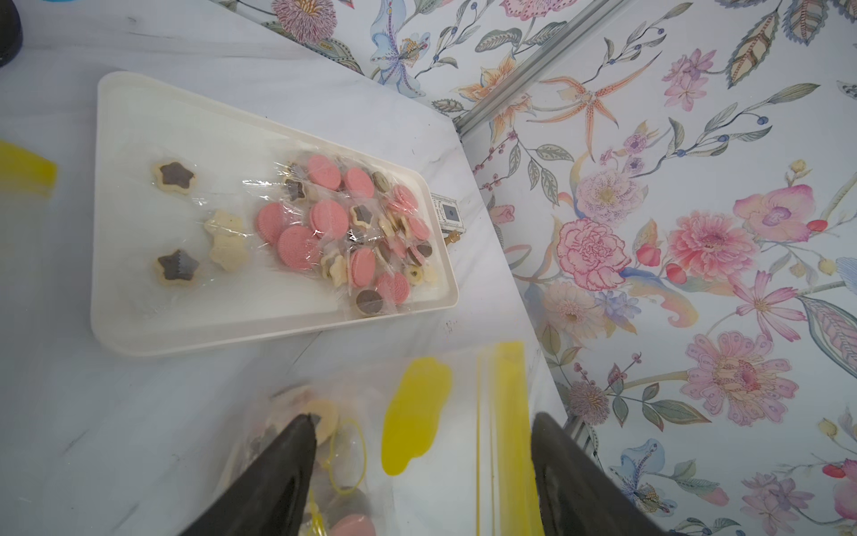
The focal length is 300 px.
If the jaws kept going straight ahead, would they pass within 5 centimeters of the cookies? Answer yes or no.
no
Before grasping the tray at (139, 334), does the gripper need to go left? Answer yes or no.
yes
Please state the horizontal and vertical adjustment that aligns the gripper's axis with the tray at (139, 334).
Move 20.1 centimeters to the left and 5.0 centimeters down.
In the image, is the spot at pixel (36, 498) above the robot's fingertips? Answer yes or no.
No.
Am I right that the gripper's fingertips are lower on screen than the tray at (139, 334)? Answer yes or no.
Yes.
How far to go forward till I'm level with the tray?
Looks like 10.5 centimeters.
